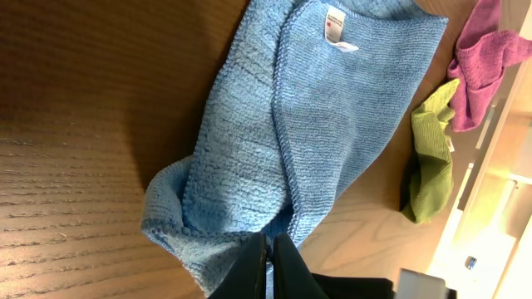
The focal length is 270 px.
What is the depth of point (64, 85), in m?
0.102
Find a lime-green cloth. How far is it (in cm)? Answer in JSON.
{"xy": [431, 175], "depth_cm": 36.4}
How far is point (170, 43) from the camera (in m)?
0.124
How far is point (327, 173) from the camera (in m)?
0.168
